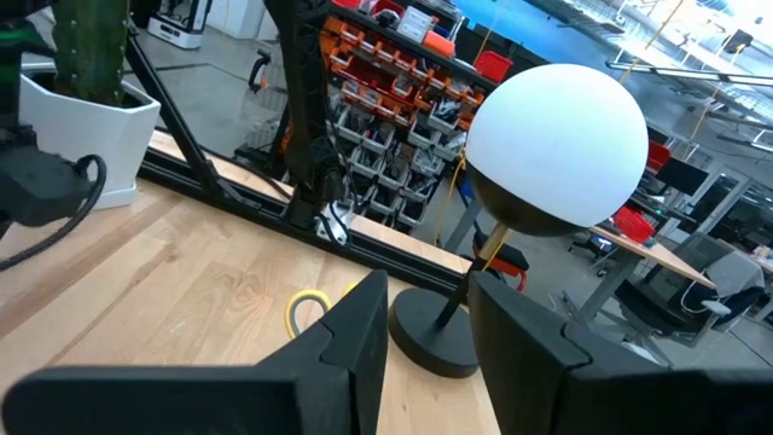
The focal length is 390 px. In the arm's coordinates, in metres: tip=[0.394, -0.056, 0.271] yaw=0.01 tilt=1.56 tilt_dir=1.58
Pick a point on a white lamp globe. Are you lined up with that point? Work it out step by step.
White lamp globe: pixel (557, 139)
Spot straight below the gripper: below the picture
Gap right in the picture ≈ 0.151 m
Gap up in the picture ≈ 0.306 m
Picture right, in the arm's axes = (cos(yaw), sin(yaw)) = (cos(0.01), sin(0.01)) = (1.000, 0.010)
Picture up, in the arm's axes = (-sin(yaw), cos(yaw)) = (-0.010, 1.000)
Move = gap right * picture right + gap up * picture up = 0.151 * (1.000, 0.010) + 0.306 * (-0.010, 1.000) = (0.148, 0.308) m
Target = tip + move = (0.394, -0.056) + (0.148, 0.308) = (0.542, 0.252) m
Distance to move = sqrt(0.148^2 + 0.308^2) = 0.342 m
Lined up (within 0.02 m)? 0.342 >= 0.02, so no
